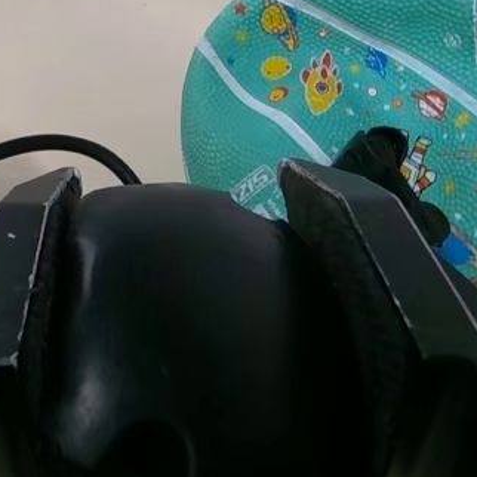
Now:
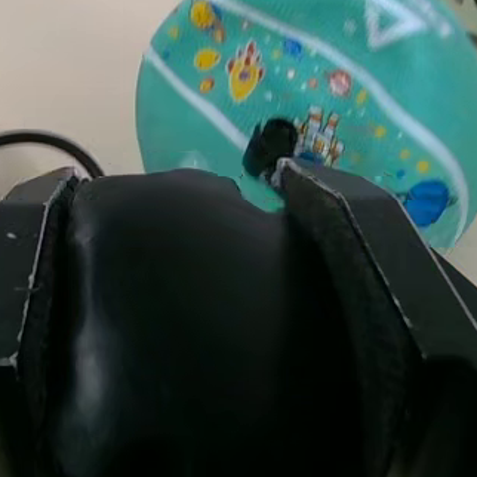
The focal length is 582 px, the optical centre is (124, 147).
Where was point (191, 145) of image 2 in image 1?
[261, 160]
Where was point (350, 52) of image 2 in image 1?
[449, 69]
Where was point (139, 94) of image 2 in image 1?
[190, 100]
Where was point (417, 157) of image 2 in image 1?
out of view
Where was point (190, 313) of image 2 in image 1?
on the gripper
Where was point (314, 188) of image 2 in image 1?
on the gripper
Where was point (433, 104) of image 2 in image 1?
out of view
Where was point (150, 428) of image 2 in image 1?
on the gripper
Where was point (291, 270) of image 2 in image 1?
on the gripper
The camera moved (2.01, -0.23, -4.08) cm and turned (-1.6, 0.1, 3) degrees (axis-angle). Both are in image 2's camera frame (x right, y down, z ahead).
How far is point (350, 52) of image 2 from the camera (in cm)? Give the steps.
Same point in image 1: (449, 69)
Lens distortion: small
Without the rotation = (449, 69) rotated by (1.6, -0.1, -3) degrees = (444, 36)
Parallax in x = 444 − 350 = 94 px
Pixels from centre = 444 − 124 = 320 px
Depth = (focal length × move right − pixels from centre × move ahead) / parallax = (582 × 2.01 − 320 × (-4.08)) / 94 = (1169.82 − (-1305.6)) / 94 = 2475.42 / 94 = 26.3 cm
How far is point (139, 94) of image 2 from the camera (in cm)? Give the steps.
Same point in image 1: (190, 100)
Lens distortion: small
Without the rotation = (190, 100) rotated by (1.6, -0.1, -3) degrees = (186, 80)
Parallax in x = 186 − 139 = 47 px
Pixels from centre = 186 − 124 = 62 px
Depth = (focal length × move right − pixels from centre × move ahead) / parallax = (582 × 2.01 − 62 × (-4.08)) / 47 = (1169.82 − (-252.96)) / 47 = 1422.78 / 47 = 30.3 cm
